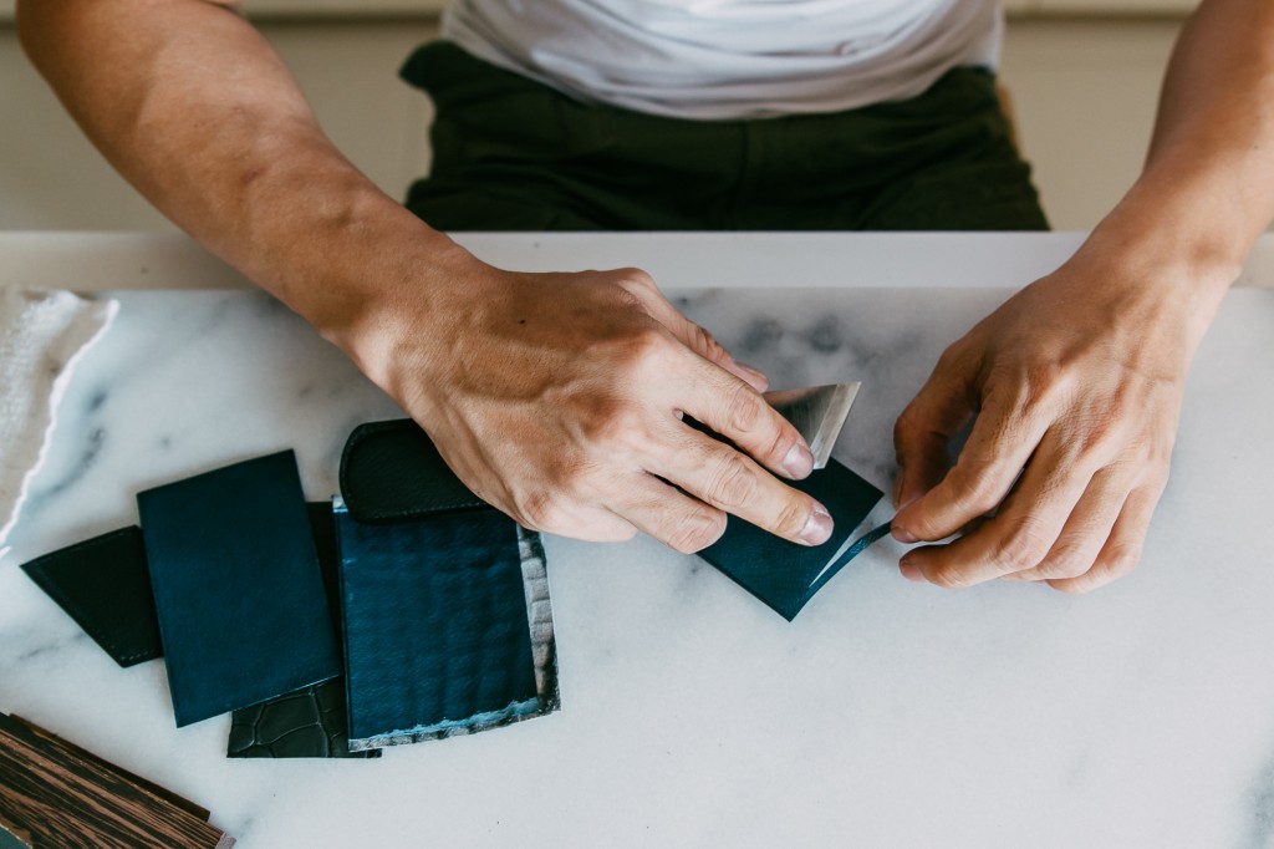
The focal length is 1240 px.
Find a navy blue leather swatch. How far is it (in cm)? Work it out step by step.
Location: (237, 586)
Edge pixels: (227, 467), (248, 703)
Apparent size = sqrt((248 - 227)**2 + (703 - 467)**2) = 237 px
True size ~ 8.3 cm
Depth = focal length * true size / apparent size = 1240 * 8.3 / 237 = 43.4 cm
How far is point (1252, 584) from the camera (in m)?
0.43
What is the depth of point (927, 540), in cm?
42.9
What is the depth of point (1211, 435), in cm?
45.6
